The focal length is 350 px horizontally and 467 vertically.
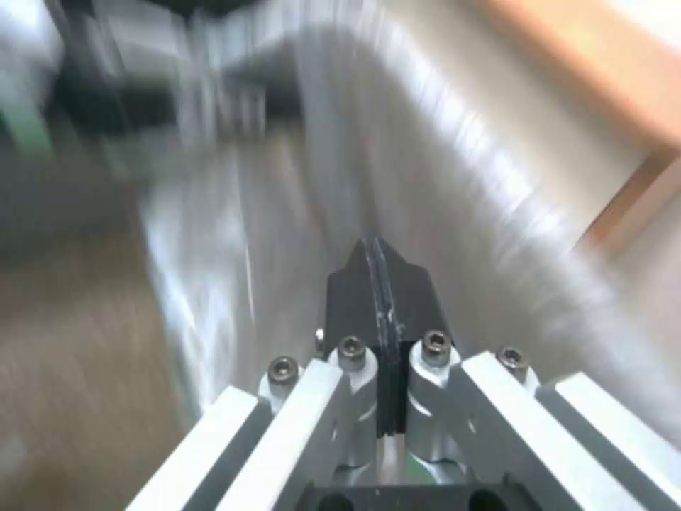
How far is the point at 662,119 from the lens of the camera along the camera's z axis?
266 mm

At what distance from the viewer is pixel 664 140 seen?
0.850 feet

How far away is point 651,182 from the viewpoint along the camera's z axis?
269 millimetres

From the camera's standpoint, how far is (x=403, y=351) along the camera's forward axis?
0.10 m

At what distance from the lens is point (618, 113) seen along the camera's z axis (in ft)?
0.92
